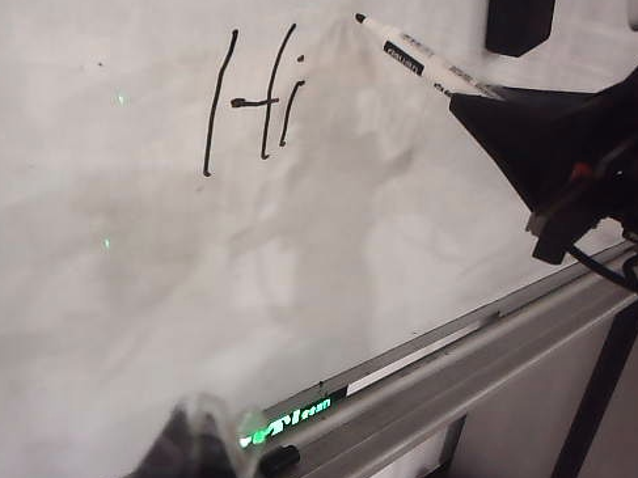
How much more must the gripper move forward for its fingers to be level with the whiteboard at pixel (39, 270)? Around 18.4 cm
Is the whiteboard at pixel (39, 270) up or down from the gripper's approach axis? Down
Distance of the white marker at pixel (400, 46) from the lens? Around 34.2 cm
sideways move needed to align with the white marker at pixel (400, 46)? 9.5 cm right
